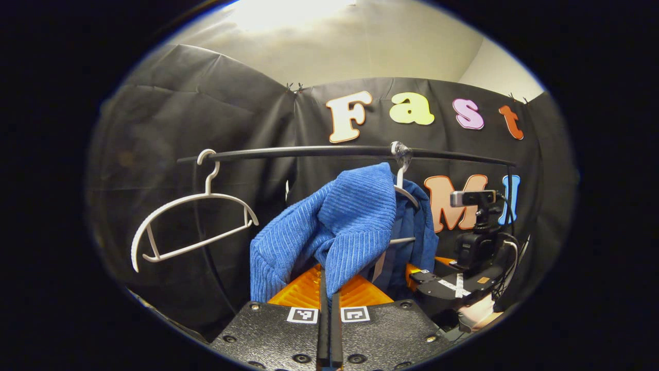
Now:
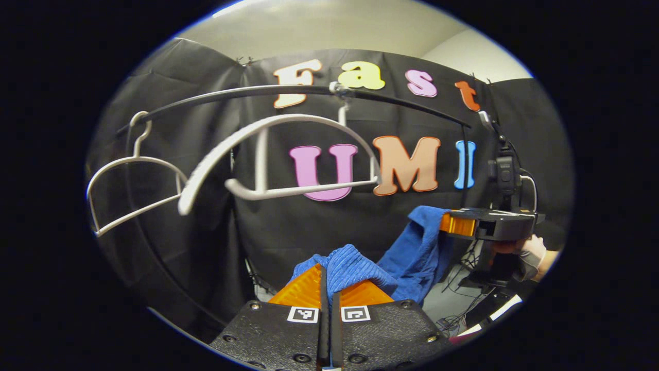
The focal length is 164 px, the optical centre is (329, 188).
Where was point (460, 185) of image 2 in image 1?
[502, 222]
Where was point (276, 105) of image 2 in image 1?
[331, 139]
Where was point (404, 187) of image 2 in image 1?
[450, 226]
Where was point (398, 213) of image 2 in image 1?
[444, 248]
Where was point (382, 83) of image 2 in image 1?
[432, 117]
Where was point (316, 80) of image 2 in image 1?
[368, 114]
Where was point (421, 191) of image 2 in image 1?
[466, 229]
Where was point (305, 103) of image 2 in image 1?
[359, 138]
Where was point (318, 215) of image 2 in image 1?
hidden
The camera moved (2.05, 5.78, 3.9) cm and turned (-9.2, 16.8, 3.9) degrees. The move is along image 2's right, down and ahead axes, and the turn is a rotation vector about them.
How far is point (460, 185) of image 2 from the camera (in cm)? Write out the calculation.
In image 1: (502, 222)
Lens distortion: too large to triangulate
Estimated depth ≈ 66.7 cm
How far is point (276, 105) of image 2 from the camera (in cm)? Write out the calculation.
In image 1: (331, 139)
Lens distortion: too large to triangulate
Estimated depth ≈ 67.2 cm
